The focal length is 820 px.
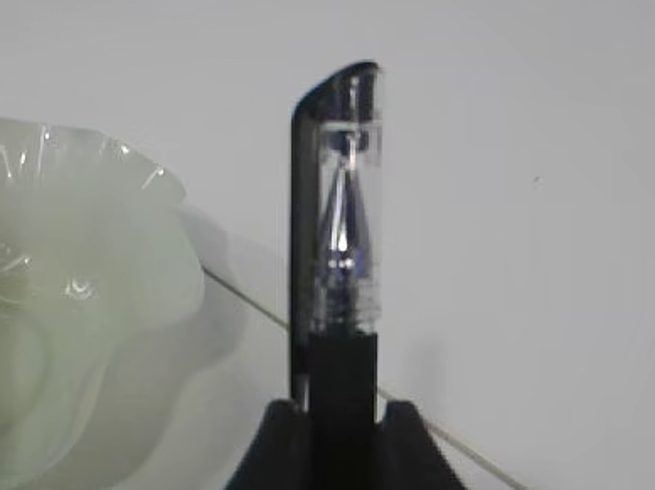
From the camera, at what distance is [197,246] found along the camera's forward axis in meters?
0.39

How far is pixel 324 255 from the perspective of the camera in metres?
0.11

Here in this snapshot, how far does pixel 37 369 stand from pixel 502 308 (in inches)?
7.52

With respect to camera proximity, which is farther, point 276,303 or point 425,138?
point 425,138

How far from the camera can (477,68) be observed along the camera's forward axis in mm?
534

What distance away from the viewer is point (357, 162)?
0.12 metres

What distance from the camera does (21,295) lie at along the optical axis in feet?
1.18

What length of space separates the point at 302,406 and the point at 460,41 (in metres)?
0.49

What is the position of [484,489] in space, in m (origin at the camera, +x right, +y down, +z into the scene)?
(0.053, 0.083, 0.281)

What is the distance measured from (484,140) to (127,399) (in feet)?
0.82

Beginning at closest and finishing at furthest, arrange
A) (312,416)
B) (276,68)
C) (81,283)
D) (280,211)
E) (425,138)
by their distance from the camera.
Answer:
(312,416) < (81,283) < (280,211) < (425,138) < (276,68)

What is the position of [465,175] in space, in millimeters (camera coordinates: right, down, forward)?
(73, -37, 435)

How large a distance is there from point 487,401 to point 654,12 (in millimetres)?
404

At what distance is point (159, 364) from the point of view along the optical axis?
331 mm

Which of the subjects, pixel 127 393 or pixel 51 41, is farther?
pixel 51 41

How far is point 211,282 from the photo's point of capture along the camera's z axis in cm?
37.2

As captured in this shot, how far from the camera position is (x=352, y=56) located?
0.55m

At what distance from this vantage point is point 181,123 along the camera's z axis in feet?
1.59

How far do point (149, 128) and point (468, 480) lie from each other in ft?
0.95

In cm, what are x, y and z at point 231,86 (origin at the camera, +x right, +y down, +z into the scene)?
(-6.0, -9.9, 52.0)

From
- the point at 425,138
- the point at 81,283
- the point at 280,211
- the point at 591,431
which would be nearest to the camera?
the point at 591,431

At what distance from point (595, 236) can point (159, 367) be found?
21.0 cm
